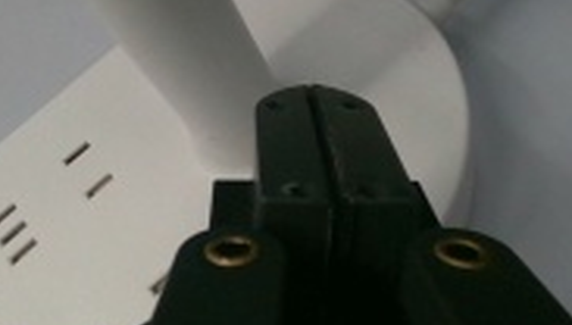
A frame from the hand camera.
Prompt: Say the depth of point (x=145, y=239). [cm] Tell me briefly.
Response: From the viewpoint of this photo, point (x=145, y=239) is 15.7 cm away.

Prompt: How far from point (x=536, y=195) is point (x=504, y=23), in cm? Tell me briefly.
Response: In the real scene, point (x=504, y=23) and point (x=536, y=195) are separated by 5.1 cm, point to point.

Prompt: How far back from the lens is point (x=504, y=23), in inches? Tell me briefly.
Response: Along the camera's viewing axis, point (x=504, y=23) is 7.5 in out.

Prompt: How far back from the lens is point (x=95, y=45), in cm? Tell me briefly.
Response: The z-distance from the camera to point (x=95, y=45) is 22.7 cm.

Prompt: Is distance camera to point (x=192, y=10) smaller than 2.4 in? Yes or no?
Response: No

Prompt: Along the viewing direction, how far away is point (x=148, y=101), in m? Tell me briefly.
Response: Along the camera's viewing axis, point (x=148, y=101) is 0.174 m out.

